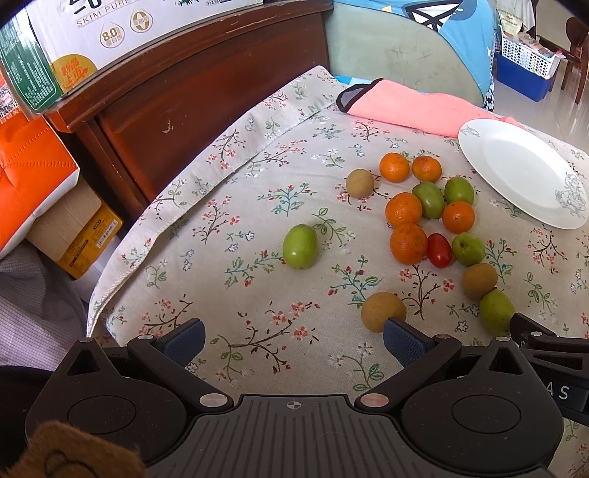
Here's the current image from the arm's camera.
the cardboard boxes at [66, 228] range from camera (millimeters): 292
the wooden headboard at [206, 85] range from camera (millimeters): 276
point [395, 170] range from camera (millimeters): 249
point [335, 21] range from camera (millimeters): 387
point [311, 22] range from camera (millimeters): 360
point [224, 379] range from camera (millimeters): 178
